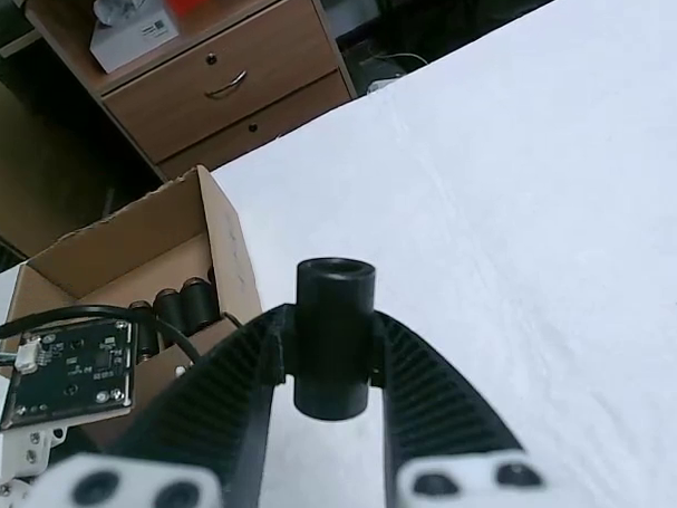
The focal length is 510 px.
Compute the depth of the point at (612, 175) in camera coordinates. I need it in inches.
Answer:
Roughly 10.3 in.
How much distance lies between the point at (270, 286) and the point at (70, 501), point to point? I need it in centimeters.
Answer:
Roughly 24.1 cm.
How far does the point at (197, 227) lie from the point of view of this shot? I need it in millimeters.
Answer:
Roughly 360 mm.
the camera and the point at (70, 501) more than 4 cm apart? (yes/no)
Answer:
Yes.
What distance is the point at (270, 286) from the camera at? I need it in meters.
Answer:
Roughly 0.310 m.
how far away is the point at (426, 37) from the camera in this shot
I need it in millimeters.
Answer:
Roughly 1371 mm.
